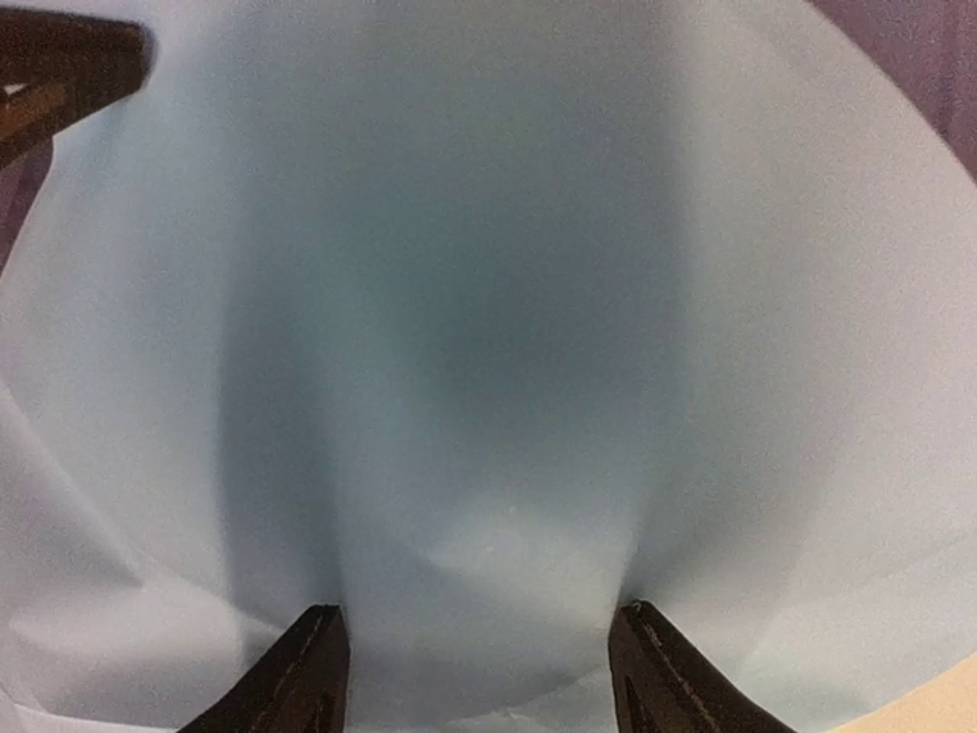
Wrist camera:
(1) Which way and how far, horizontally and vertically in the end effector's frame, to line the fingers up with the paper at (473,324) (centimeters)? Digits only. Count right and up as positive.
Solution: -0.3, 5.7
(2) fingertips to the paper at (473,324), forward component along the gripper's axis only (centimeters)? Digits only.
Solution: 1.6
